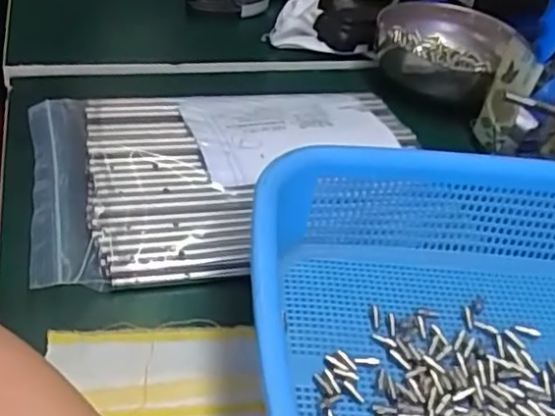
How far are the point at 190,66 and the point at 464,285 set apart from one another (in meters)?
0.309

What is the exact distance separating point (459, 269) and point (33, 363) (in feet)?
0.861

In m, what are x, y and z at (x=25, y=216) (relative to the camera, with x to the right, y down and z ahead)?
(-0.162, 0.006, 0.389)

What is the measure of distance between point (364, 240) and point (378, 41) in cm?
26.7

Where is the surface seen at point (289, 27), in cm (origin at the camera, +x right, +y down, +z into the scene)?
(1.2, -17.8, 61.1)

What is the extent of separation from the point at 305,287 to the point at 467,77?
0.263m

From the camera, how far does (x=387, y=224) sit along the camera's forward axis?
400 mm

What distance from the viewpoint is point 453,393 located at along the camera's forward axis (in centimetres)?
34.6

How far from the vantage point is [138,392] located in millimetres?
319

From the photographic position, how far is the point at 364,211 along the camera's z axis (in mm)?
391

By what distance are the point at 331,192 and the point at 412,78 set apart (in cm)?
22.5

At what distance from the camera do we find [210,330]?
0.357 meters

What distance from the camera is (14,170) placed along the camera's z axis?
415 millimetres

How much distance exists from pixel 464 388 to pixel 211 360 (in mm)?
133

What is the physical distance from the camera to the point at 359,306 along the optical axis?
376mm

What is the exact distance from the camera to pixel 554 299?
15.85 inches

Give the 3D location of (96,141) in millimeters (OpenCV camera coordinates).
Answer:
(-126, -46, 426)

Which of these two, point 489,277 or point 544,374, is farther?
point 489,277

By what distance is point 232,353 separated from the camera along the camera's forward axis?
36.1 centimetres

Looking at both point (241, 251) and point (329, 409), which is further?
point (241, 251)

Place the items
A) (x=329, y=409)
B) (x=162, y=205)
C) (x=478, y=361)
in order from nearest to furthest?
1. (x=329, y=409)
2. (x=478, y=361)
3. (x=162, y=205)

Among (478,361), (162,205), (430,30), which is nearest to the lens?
(478,361)

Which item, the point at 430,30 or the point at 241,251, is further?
the point at 430,30
